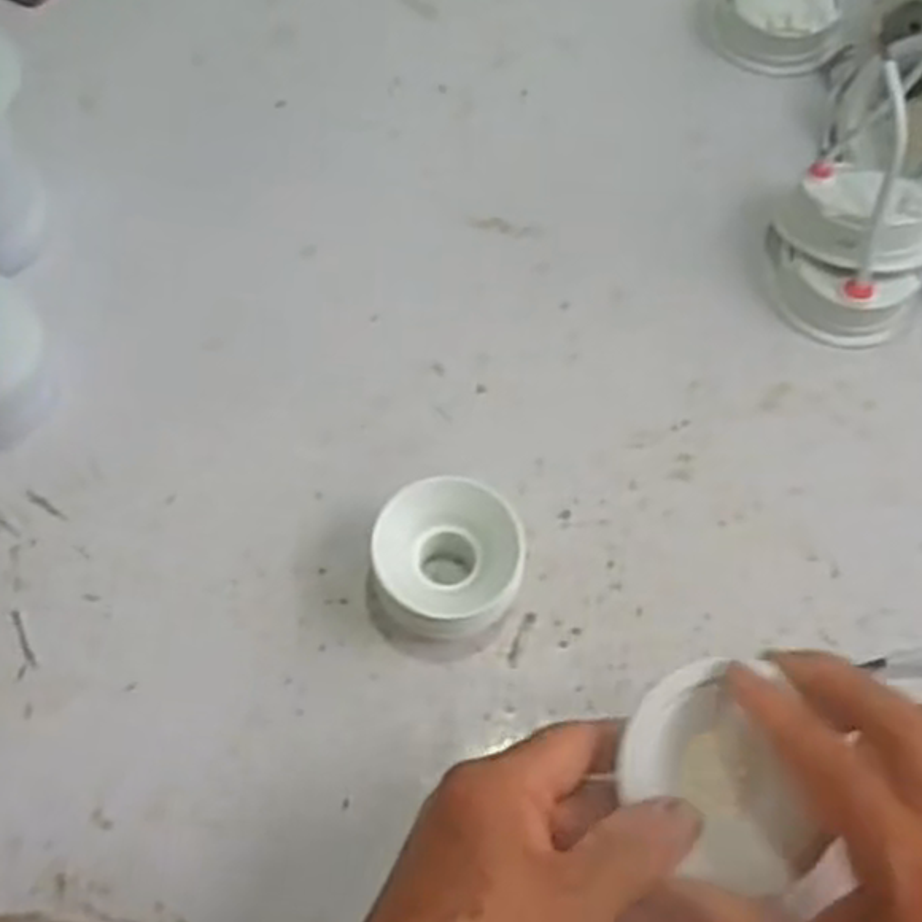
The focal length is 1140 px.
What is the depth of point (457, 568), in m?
0.432
